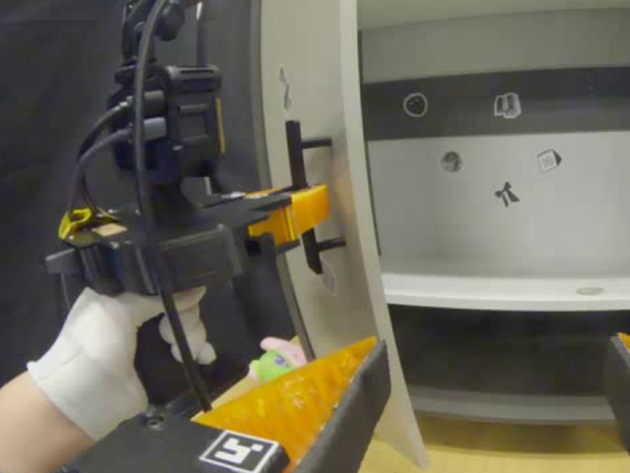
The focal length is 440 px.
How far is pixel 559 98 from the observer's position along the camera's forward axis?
60.5 cm

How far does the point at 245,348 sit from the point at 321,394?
1.256m

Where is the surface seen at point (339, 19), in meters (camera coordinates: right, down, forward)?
(0.005, -0.167, 0.266)

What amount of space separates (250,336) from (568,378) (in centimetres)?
95.6

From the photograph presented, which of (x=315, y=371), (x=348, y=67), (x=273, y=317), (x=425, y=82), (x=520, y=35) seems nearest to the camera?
(x=315, y=371)

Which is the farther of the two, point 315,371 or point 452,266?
point 452,266

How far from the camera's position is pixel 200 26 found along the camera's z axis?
1047 millimetres

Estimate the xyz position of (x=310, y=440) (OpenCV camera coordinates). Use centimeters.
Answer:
(-0.6, 5.9, 10.1)

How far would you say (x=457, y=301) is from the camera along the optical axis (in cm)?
56.3

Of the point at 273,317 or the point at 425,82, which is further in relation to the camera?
the point at 273,317

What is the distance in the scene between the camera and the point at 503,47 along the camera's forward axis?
61.6 cm

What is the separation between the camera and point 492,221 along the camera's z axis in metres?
0.769

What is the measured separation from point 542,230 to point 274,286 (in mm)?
800

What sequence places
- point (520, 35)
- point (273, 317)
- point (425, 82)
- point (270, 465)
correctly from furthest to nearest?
point (273, 317), point (425, 82), point (520, 35), point (270, 465)

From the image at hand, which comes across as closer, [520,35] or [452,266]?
[520,35]

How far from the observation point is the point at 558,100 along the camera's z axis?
60.7 cm

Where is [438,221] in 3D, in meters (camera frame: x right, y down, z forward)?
(0.245, -0.034, 0.829)

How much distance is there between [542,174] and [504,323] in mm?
340

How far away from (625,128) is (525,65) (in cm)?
21.8

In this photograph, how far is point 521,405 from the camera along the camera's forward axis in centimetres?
60.9

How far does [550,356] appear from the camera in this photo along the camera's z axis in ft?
2.231

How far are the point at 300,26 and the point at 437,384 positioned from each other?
0.666 metres

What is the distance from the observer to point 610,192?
61.5cm
